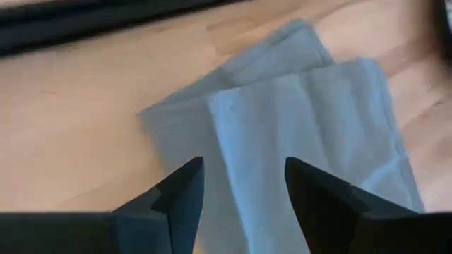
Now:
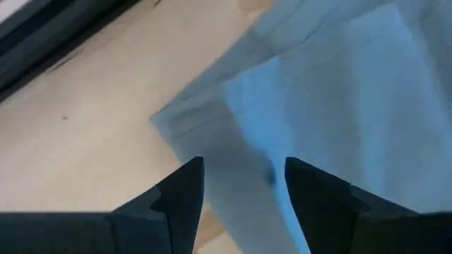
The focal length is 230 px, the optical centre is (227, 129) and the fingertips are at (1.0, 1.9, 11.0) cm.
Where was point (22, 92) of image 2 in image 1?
[14, 60]
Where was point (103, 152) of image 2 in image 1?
[85, 131]
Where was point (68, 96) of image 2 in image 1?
[62, 76]
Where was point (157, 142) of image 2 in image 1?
[139, 131]
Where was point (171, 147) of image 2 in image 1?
[151, 136]
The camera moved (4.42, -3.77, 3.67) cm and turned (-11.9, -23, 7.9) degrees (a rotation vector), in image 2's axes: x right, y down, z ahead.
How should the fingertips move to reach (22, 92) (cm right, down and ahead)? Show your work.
In image 1: (14, 60)
Lens distortion: small
Without the rotation = (14, 60) rotated by (11.9, 23, -7.9) degrees = (128, 47)
Shift in x = 128 − 22 = 106 px
Pixels from centre = 128 − 227 = -99 px
Depth = (focal length × move right − pixels from centre × move ahead) ÷ shift = (230 × 4.42 − (-99) × 3.67) ÷ 106 = (1016.6 − (-363.33)) ÷ 106 = 1379.93 ÷ 106 = 13.0 cm
Right of the camera ≈ -11.8 cm
Down from the camera ≈ -2.2 cm
From the fingertips = (right, down, depth) − fingertips = (-11.8, -2.2, 13.0) − (1.0, 1.9, 11.0) = (-12.8, -4.1, 2.0) cm
Would closing now pinch that exact spot? no
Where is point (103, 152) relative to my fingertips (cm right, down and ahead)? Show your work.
In image 1: (85, 131)
Lens distortion: small
Without the rotation = (85, 131) rotated by (11.9, 23, -7.9) degrees = (189, 97)
Shift in x = 189 − 103 = 86 px
Pixels from centre = 189 − 227 = -38 px
Depth = (focal length × move right − pixels from centre × move ahead) ÷ shift = (230 × 4.42 − (-38) × 3.67) ÷ 86 = (1016.6 − (-139.46)) ÷ 86 = 1156.06 ÷ 86 = 13.4 cm
Right of the camera = (x − centre x) × depth ÷ focal length = (103 − 227) × 13.4 ÷ 230 = -7.2 cm
Down from the camera = (y − centre y) × depth ÷ focal length = (152 − 129) × 13.4 ÷ 230 = 1.3 cm
From the fingertips = (right, down, depth) − fingertips = (-7.2, 1.3, 13.4) − (1.0, 1.9, 11.0) = (-8.2, -0.6, 2.4) cm
Would closing now pinch that exact spot? no
